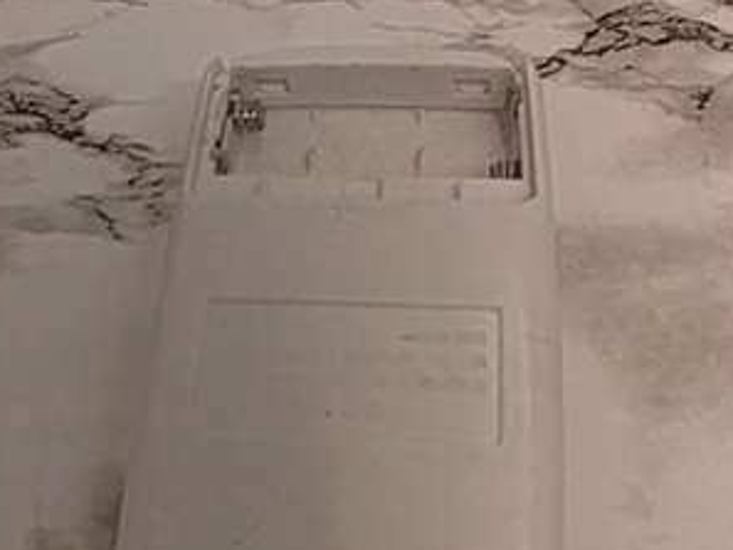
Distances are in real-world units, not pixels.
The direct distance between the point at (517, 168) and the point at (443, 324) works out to 4 cm.
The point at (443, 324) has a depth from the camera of 10 cm.
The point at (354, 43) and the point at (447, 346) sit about 8 cm from each other.
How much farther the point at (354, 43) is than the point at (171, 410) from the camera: 6 cm.
